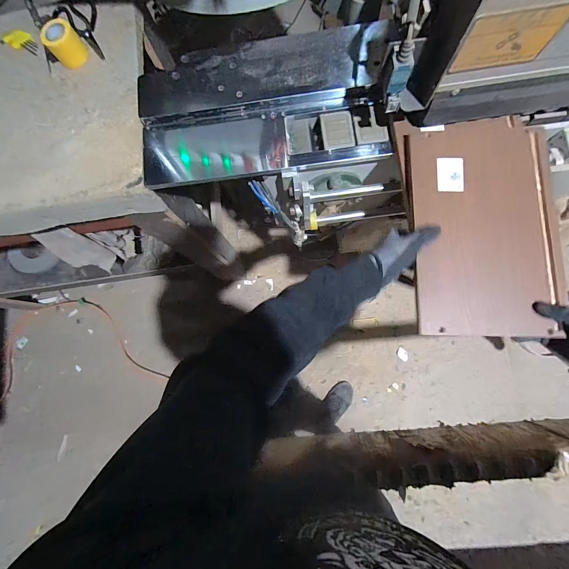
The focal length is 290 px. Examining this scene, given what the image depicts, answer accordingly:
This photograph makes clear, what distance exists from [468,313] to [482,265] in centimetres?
8.1

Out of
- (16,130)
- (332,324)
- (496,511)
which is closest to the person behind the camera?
(332,324)

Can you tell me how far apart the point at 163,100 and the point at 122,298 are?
4.001ft

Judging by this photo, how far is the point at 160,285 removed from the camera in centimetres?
151.1

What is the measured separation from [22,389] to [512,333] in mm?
1936

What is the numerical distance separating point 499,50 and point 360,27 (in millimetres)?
288

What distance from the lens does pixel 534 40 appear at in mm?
364

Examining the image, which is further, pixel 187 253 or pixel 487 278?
pixel 187 253

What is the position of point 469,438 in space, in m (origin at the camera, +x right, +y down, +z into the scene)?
(0.326, 0.271, 0.507)

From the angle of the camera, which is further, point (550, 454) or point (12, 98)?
point (12, 98)

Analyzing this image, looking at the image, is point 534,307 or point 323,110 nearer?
point 534,307

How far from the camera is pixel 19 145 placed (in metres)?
0.59

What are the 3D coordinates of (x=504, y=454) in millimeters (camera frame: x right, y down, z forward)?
(351, 271, 459)

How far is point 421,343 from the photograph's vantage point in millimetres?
1358

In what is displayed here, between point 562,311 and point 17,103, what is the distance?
1067 millimetres

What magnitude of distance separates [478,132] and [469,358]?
1145 mm

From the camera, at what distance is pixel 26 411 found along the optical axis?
1358 mm

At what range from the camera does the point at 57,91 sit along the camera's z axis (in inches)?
24.10

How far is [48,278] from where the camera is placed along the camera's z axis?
1200 millimetres

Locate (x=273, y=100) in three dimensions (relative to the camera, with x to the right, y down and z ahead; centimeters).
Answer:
(-2.1, -35.7, 55.9)

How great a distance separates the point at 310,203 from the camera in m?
0.59

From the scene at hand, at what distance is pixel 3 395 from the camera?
1.41 m

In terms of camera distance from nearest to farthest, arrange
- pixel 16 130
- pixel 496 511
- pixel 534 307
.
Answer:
pixel 534 307
pixel 16 130
pixel 496 511
